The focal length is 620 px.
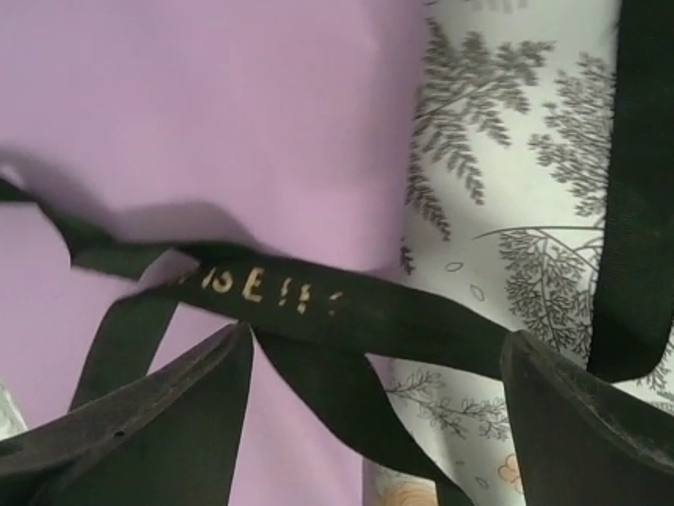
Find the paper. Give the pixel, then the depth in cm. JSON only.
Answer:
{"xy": [161, 30], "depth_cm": 20.6}

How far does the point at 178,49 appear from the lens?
0.669ft

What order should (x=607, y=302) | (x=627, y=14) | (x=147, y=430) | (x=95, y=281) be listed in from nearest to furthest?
1. (x=147, y=430)
2. (x=627, y=14)
3. (x=607, y=302)
4. (x=95, y=281)

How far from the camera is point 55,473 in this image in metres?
0.064

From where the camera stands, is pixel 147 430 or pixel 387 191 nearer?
pixel 147 430

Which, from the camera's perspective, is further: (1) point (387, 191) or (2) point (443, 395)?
(2) point (443, 395)

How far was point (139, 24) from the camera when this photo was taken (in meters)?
0.212

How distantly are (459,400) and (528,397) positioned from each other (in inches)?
4.35

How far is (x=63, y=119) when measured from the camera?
246mm

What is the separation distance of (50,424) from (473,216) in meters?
0.150

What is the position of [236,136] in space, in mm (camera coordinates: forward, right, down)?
(200, -32, -37)

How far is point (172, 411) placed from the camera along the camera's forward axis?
96 millimetres

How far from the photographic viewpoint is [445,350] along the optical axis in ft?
0.627

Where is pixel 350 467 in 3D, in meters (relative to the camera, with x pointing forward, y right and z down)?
(0.216, 0.005, 0.076)

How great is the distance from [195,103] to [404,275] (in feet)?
0.308

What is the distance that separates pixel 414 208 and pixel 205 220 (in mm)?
74

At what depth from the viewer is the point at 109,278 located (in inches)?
9.75

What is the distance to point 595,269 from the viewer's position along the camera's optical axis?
190 mm
